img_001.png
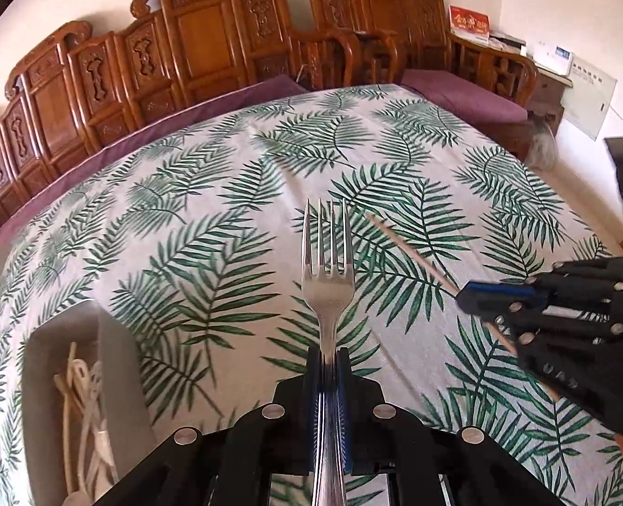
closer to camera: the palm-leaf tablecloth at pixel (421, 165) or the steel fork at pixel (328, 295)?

the steel fork

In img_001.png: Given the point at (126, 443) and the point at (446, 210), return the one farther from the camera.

the point at (446, 210)

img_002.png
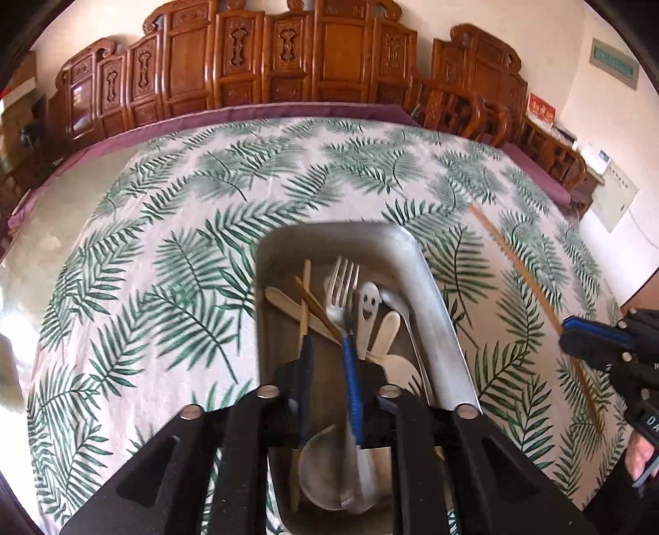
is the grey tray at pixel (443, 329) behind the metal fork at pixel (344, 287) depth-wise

no

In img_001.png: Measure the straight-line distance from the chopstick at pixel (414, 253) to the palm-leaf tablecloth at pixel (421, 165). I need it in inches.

5.9 inches

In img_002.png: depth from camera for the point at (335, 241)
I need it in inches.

8.0 inches

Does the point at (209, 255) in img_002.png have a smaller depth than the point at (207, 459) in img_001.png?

no

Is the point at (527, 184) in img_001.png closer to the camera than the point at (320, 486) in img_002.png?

no

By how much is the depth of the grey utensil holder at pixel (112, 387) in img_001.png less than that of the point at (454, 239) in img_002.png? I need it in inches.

5.5 inches

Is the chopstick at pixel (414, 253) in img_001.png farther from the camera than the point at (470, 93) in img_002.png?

no

